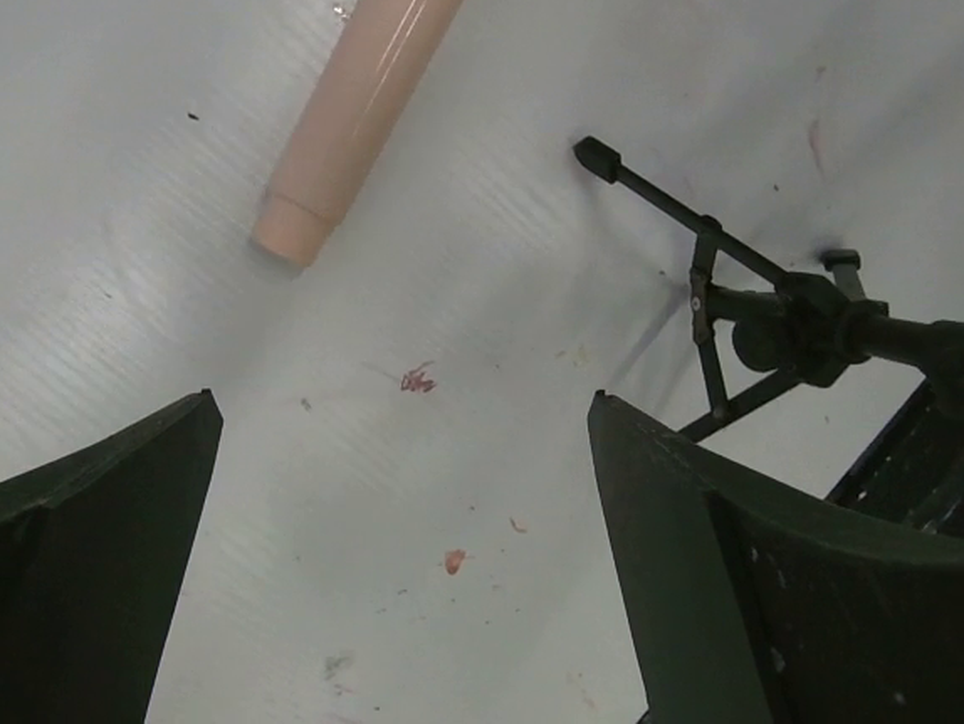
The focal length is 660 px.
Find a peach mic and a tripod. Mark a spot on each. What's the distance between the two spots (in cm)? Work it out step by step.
Peach mic: at (378, 76), depth ≈ 23.8 cm
Tripod: at (763, 314), depth ≈ 24.3 cm
Gap in the image plane ≈ 16.7 cm
Depth gap = 24.3 - 23.8 = 0.5 cm
Total distance = √(gap in the image plane² + depth gap²) = √(16.7² + 0.5²) = 16.7 cm
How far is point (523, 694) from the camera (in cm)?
34.2
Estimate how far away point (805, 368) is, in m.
0.235
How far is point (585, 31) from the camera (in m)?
0.284
